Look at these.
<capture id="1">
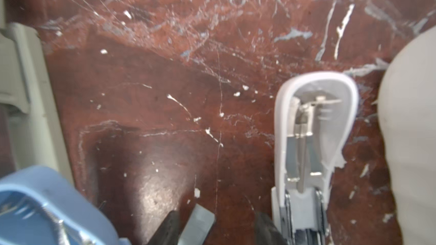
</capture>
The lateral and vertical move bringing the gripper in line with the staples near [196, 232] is 0.4 inches left and 0.5 inches down.
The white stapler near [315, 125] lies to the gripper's right.
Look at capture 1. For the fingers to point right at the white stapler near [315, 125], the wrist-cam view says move up.
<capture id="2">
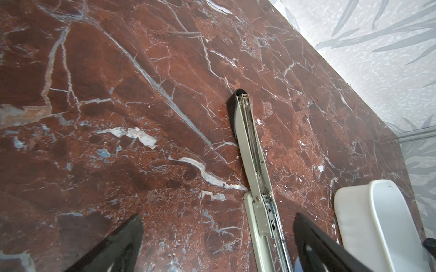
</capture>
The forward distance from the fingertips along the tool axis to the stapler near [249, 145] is 4.6 inches.
